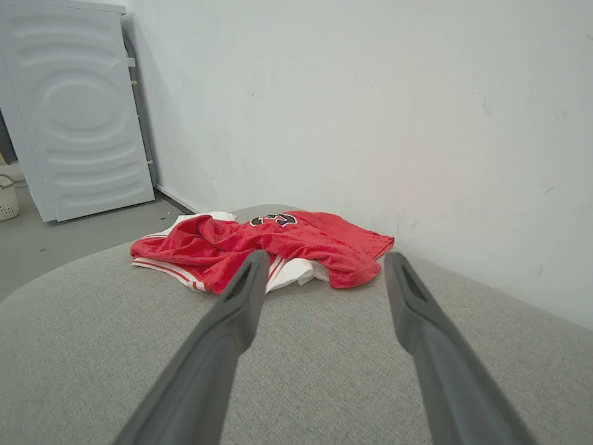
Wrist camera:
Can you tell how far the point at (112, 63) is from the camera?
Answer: 147.7 cm
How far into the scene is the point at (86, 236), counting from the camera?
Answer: 144.3 cm
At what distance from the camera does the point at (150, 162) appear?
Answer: 174.9 cm
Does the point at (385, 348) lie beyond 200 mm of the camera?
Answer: yes
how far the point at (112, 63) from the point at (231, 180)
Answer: 86.2 cm
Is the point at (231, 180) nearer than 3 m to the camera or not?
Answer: yes
